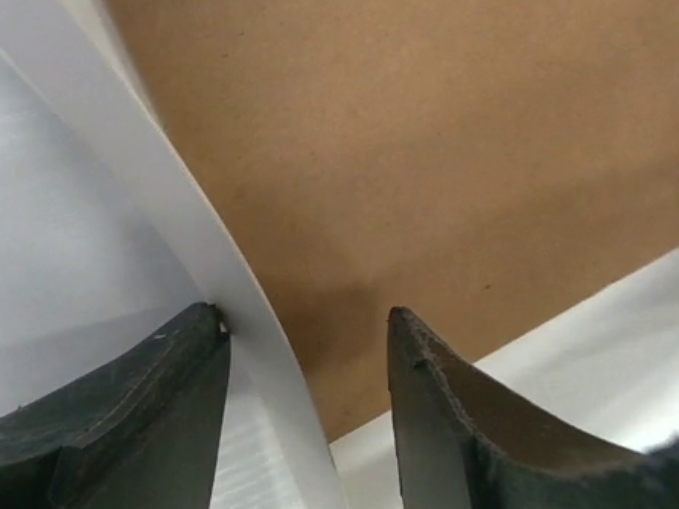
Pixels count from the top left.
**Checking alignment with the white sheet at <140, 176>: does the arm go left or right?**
left

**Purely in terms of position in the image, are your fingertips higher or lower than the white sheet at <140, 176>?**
lower

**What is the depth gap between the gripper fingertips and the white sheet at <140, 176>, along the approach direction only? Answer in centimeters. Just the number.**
1.4

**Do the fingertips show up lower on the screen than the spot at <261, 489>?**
no

